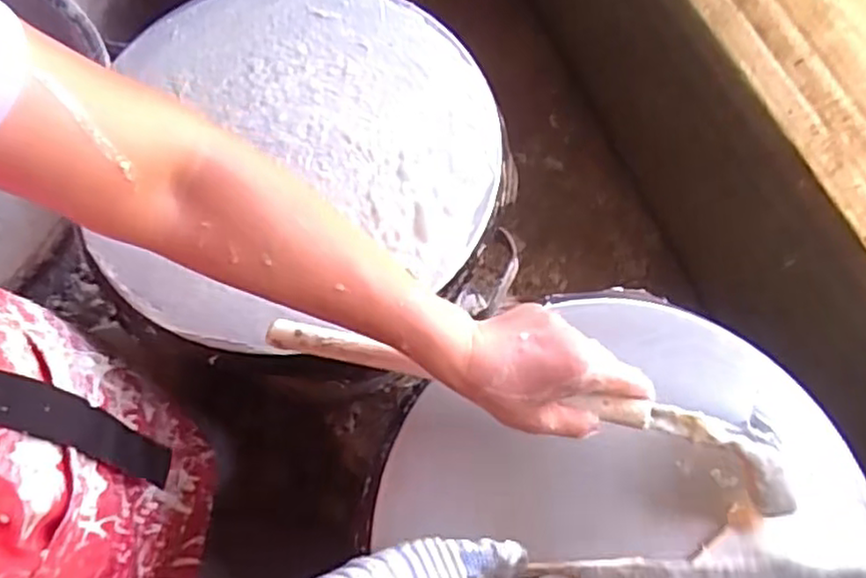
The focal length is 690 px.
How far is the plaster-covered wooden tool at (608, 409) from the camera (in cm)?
47.6
